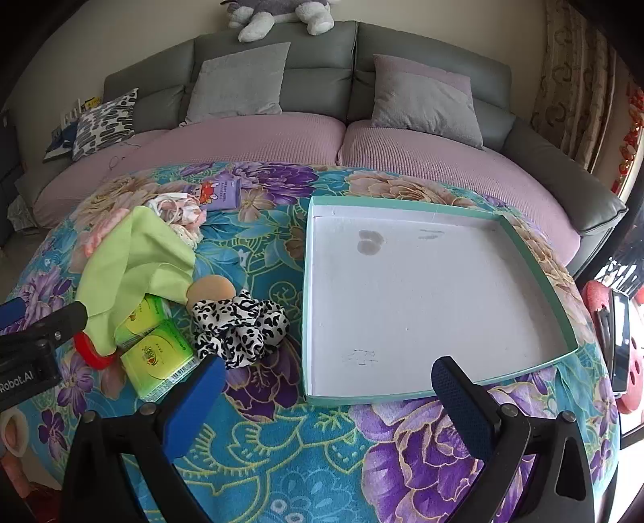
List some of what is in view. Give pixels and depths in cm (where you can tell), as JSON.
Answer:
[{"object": "floral blanket", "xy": [281, 442], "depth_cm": 14.8}, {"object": "long grey sofa", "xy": [322, 68]}, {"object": "plush toy", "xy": [278, 15]}]

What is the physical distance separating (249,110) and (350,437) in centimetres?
94.3

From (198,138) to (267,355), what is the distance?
0.682m

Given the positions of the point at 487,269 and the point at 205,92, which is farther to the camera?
the point at 205,92

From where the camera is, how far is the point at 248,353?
172 mm

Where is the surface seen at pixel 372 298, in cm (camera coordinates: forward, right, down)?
(23.2, 4.3, 1.4)

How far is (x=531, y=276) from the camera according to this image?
24.5 cm

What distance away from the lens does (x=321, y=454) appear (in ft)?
0.471

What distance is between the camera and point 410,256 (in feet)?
0.886

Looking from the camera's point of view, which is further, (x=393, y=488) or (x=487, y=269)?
(x=487, y=269)

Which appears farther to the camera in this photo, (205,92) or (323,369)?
(205,92)

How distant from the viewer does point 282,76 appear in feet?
2.264

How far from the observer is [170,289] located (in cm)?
19.9

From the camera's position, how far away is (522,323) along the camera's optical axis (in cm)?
21.2

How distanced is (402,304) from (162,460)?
0.723ft

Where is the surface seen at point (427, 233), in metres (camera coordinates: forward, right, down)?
(0.300, 0.131, -0.067)

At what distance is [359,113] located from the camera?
817mm

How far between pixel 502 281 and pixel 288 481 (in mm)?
305
